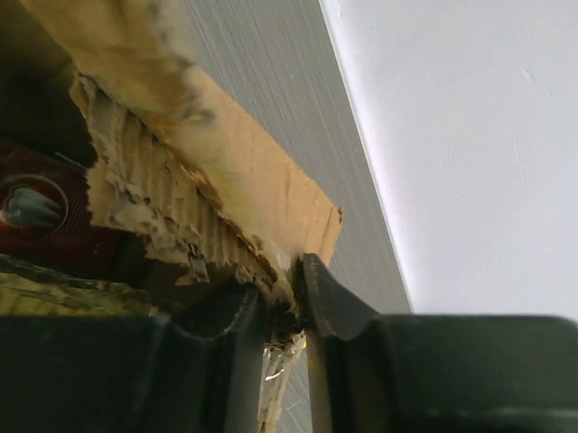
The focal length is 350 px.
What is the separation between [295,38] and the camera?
0.420 meters

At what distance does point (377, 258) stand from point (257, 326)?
1.670ft

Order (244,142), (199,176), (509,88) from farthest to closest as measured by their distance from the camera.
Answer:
1. (509,88)
2. (244,142)
3. (199,176)

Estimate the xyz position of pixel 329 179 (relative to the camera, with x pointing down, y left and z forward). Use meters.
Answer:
(-0.048, -0.052, 0.472)

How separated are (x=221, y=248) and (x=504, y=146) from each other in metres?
0.474

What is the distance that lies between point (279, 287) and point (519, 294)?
59.7cm

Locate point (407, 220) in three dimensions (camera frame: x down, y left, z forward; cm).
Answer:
(0.8, -20.2, 60.9)

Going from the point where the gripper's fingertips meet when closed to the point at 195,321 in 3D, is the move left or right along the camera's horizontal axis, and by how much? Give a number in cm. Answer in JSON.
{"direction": "left", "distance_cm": 1.7}

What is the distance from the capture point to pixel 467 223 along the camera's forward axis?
0.547 meters

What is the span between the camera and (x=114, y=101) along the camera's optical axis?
87 millimetres

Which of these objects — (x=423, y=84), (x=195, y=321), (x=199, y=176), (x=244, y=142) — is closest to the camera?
(x=195, y=321)

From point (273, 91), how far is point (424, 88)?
0.219 metres

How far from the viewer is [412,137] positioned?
0.523 metres

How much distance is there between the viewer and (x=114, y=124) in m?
0.087

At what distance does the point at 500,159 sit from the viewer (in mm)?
469

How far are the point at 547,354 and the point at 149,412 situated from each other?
3.8 cm

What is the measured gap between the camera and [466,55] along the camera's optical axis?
426 mm

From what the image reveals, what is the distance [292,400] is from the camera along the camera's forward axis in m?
0.420

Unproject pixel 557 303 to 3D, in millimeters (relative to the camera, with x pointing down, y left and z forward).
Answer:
(134, -409, 535)

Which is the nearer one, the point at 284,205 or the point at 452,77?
the point at 284,205

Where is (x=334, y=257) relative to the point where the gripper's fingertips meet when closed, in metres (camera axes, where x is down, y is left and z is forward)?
(0.039, -0.063, 0.336)

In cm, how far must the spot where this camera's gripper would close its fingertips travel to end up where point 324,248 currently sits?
2.3

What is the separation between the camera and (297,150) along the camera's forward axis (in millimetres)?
423

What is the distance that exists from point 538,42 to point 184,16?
0.372m

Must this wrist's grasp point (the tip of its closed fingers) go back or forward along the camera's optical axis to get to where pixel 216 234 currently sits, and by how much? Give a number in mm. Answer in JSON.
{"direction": "back", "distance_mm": 46}

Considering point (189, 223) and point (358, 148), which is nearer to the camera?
point (189, 223)

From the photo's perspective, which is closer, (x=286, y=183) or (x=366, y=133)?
(x=286, y=183)
